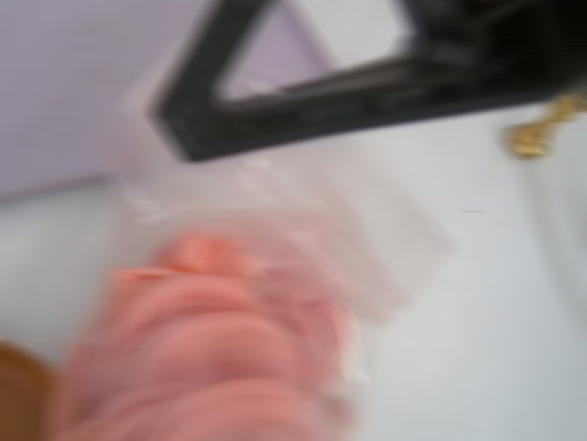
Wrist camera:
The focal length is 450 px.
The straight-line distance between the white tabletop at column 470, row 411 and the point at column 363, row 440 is 2.6 inches.
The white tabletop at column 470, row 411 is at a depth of 9.9 inches.
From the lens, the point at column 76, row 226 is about 8.8 inches away.
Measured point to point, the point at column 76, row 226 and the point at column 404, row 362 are 7.4 inches apart.
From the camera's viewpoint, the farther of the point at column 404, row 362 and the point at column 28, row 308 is the point at column 404, row 362.
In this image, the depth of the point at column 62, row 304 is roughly 8.0 inches.
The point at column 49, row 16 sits 11.2 inches from the camera.
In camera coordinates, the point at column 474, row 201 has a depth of 13.2 inches.
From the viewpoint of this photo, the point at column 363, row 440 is 8.8 inches away.
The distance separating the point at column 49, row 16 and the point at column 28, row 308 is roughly 7.4 inches.
